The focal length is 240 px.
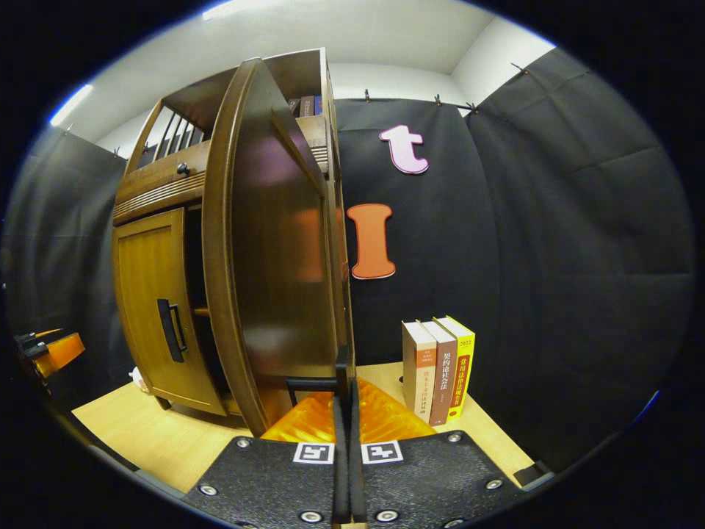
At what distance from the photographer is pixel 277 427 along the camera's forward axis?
0.240 ft

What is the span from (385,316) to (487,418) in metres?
0.589

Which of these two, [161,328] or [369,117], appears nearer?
[161,328]

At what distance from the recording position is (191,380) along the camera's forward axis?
374 mm

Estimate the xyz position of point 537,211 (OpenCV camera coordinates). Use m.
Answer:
(0.713, -0.237, 0.673)

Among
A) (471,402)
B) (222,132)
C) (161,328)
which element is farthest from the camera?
(471,402)

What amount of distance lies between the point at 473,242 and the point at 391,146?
587 millimetres

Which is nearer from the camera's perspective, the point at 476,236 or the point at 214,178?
the point at 214,178

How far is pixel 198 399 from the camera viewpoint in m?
0.375

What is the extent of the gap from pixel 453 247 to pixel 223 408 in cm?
97.7

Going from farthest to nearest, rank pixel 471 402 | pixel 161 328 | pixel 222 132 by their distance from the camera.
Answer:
pixel 471 402
pixel 161 328
pixel 222 132

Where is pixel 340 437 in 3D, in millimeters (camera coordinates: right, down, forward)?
(-4, 76, 68)

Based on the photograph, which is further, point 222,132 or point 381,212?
point 381,212

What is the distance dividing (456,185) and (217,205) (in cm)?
102.0

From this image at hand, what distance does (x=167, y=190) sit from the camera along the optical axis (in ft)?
1.174

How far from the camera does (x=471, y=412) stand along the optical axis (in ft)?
1.432

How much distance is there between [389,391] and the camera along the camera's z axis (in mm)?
646

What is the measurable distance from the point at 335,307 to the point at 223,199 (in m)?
0.297

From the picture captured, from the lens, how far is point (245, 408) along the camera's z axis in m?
0.091

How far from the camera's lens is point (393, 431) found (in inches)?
2.77

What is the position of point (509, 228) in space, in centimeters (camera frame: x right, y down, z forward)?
(66.3, -17.8, 82.5)

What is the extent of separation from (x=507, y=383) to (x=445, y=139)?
130.0 centimetres

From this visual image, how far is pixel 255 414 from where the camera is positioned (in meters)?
0.090
